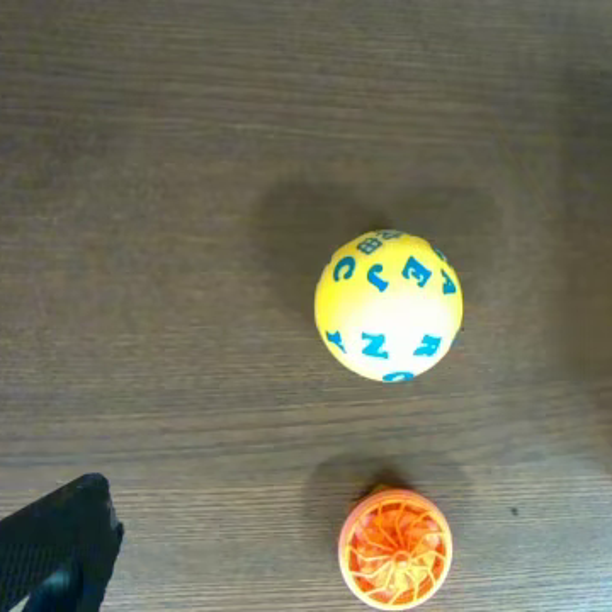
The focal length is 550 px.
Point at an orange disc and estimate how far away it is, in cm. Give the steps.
Pixel: (395, 546)
Edges: (339, 549), (453, 549)
Apparent size = 453 - 339 = 114 px
Actual size ≈ 5.2 cm
Depth = focal length · actual size / apparent size = 550 · 5.2 / 114 = 25.1 cm
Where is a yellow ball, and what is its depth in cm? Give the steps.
Pixel: (388, 294)
Edges: (355, 371), (422, 238)
Apparent size = √((422 - 355)² + (371 - 238)²) = 149 px
Actual size ≈ 6.3 cm
Depth = focal length · actual size / apparent size = 550 · 6.3 / 149 = 23.3 cm
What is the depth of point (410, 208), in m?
0.29
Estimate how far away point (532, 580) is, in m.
0.28
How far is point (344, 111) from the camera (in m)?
0.29
